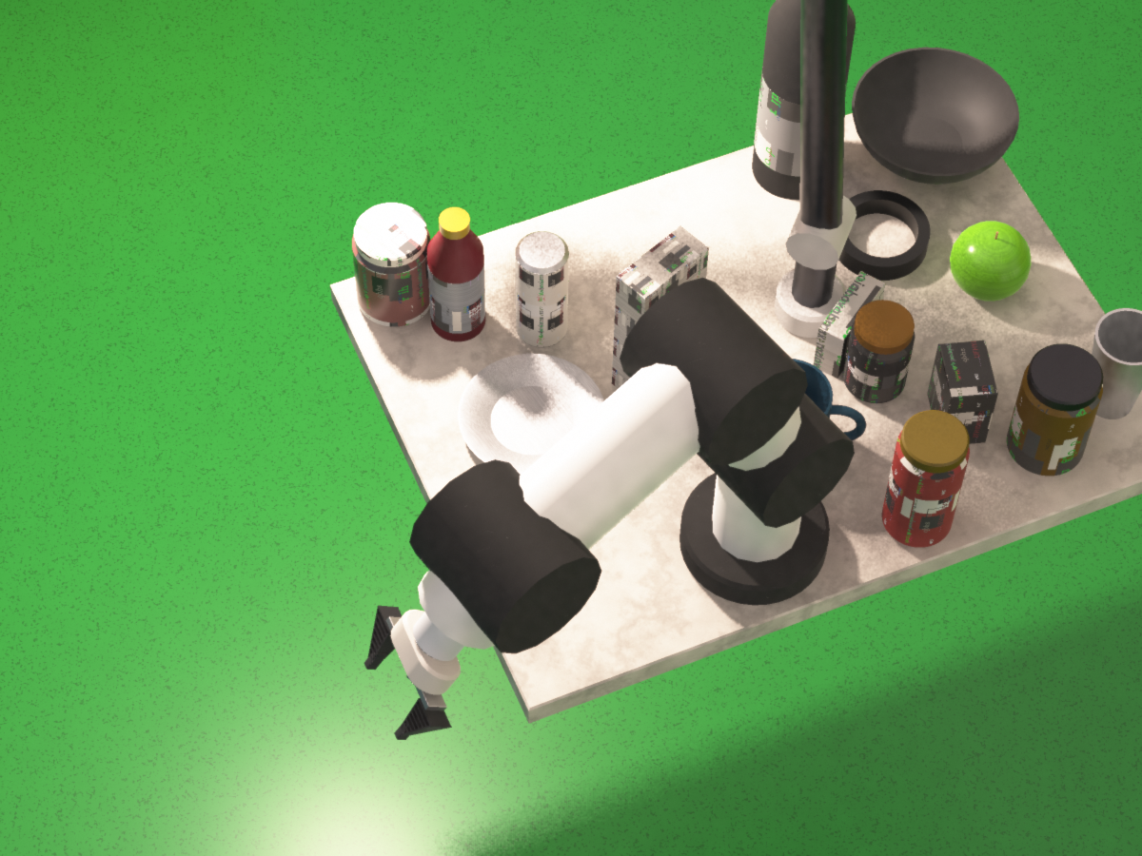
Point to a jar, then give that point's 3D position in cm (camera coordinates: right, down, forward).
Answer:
(879, 351), at (30.3, -7.5, 260.5)

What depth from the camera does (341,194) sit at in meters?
3.79

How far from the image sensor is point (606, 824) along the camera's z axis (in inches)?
128.26

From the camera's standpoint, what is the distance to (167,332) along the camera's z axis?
11.990 ft

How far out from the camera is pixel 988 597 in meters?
3.44

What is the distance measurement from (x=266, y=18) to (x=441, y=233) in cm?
146.5

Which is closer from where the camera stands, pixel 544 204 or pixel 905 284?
pixel 905 284

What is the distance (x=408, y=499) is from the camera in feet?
11.52

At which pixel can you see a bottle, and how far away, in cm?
(456, 278), 262.7 cm

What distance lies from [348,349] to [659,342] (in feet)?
4.81

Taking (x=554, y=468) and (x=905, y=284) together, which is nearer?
(x=554, y=468)

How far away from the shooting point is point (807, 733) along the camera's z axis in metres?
3.33

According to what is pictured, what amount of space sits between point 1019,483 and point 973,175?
1.169 feet

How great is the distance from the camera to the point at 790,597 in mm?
2552

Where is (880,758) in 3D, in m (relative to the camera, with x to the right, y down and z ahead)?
(0.386, 0.412, 3.311)

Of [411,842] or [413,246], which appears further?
[411,842]

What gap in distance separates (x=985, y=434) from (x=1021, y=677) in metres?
0.81

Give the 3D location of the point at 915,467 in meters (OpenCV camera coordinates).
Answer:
(0.322, 0.037, 2.482)

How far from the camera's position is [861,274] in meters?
2.69
